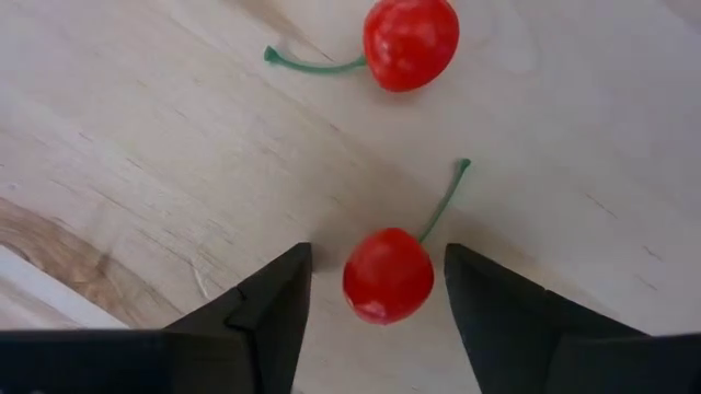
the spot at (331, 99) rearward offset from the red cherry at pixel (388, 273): 2.0 centimetres.
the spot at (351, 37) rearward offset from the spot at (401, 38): 2.0 centimetres.
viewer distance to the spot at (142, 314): 11.0 centimetres.
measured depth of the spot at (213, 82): 10.9 centimetres.
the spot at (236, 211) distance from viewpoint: 11.0 centimetres.
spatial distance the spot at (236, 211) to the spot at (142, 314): 4.4 centimetres.
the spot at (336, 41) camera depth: 10.9 centimetres.
